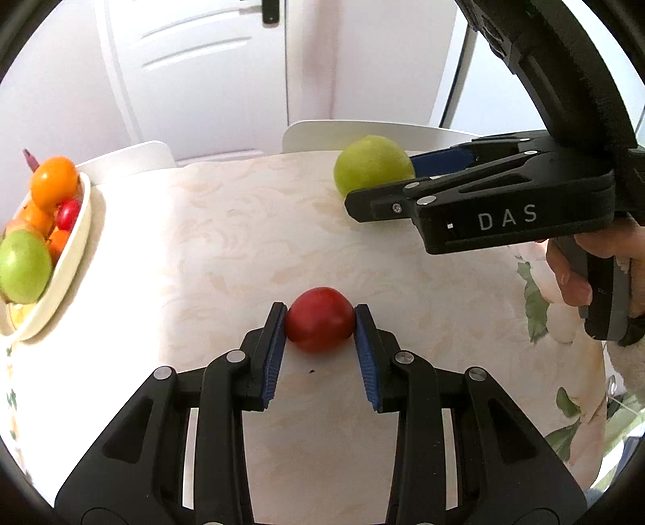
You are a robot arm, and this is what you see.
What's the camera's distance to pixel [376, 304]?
Roughly 0.134 m.

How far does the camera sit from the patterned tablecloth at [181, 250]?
Estimated at 0.149 m.

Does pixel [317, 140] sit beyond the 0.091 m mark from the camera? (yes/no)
Yes

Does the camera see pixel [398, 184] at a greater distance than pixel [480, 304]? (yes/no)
No

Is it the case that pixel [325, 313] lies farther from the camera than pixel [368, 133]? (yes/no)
No

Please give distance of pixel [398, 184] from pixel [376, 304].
roughly 0.066 m

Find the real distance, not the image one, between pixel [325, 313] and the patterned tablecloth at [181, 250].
My estimate is 0.109 m.

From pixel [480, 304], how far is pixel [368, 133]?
Looks like 0.159 m.

